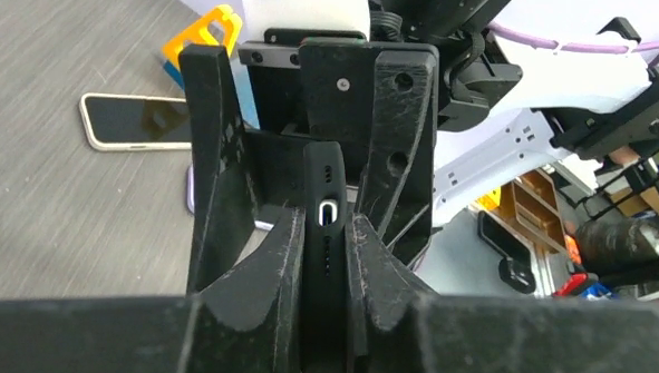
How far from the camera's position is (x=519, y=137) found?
0.546m

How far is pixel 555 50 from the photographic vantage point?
0.382m

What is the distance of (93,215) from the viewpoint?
513 mm

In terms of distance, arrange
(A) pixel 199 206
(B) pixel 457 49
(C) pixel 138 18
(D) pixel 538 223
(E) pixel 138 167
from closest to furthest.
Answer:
(A) pixel 199 206, (B) pixel 457 49, (E) pixel 138 167, (C) pixel 138 18, (D) pixel 538 223

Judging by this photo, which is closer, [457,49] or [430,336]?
[430,336]

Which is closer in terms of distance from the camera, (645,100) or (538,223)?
(645,100)

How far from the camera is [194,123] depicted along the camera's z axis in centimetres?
22.1

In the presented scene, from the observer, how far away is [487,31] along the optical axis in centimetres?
34.9

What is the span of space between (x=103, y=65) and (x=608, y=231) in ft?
11.703

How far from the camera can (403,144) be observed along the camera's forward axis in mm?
195

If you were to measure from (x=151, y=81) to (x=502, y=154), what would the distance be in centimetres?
46.8

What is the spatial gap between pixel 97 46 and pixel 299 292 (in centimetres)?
63.0

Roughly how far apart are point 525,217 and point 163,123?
843mm

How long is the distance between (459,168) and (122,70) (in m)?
0.458

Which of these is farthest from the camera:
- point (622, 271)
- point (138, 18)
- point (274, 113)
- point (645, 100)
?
point (622, 271)

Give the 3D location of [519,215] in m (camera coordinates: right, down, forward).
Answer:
(0.428, 0.064, 1.091)

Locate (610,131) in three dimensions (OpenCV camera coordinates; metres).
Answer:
(0.280, -0.055, 0.474)

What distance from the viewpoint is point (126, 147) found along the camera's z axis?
56.9 cm

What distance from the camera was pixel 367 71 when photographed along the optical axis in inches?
8.03

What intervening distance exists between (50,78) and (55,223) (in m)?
0.187

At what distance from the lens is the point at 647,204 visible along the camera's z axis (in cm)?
375.3

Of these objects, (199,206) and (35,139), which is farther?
(35,139)

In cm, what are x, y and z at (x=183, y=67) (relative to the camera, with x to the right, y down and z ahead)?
(-6.7, -5.5, 21.6)
